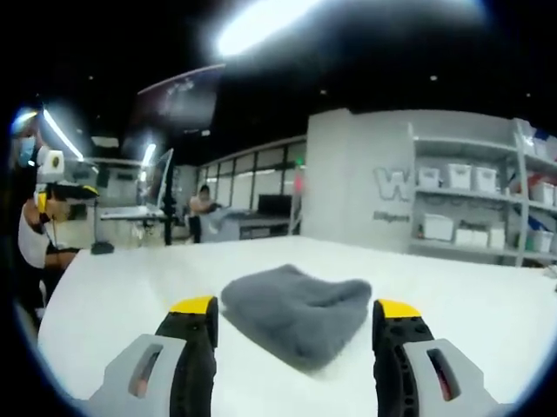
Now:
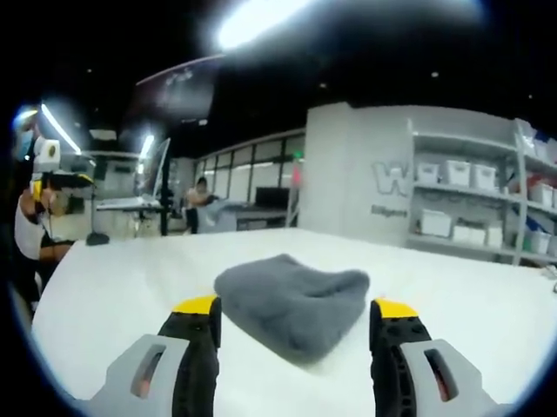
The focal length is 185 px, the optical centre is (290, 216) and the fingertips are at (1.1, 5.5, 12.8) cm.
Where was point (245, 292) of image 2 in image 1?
[251, 303]
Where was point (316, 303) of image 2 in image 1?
[320, 313]
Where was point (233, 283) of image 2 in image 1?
[239, 294]
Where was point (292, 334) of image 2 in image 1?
[298, 343]
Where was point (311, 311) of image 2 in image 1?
[315, 321]
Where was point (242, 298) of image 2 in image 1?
[248, 309]
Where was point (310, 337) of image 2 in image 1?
[315, 345]
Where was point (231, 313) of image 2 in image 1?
[239, 323]
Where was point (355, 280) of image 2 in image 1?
[358, 289]
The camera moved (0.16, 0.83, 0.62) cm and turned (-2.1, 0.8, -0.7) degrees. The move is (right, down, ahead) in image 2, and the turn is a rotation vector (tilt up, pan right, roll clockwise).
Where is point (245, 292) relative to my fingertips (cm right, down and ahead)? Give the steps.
Match in image 1: (251, 303)
Lens distortion: small
Corrected for the turn = (251, 303) rotated by (2.1, -0.8, 0.7) degrees = (248, 295)
Parallax in x = 248 − 245 = 3 px, too small to triangulate
Estimated depth ≈ 22.7 cm
Right of the camera ≈ -5.9 cm
Down from the camera ≈ 10.1 cm
Offset = (right, down, depth) − fingertips = (-5.9, 10.1, 22.7) − (1.1, 5.5, 12.8) = (-7.0, 4.6, 9.9) cm
Between the fingers? no
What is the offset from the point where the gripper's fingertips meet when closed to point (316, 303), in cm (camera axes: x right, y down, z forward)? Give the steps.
Match in image 1: (320, 313)
Lens distortion: too large to triangulate
Estimated depth ≈ 20.7 cm
Right of the camera ≈ 3.2 cm
Down from the camera ≈ 10.7 cm
Offset = (right, down, depth) − fingertips = (3.2, 10.7, 20.7) − (1.1, 5.5, 12.8) = (2.1, 5.2, 7.9) cm
Between the fingers? no
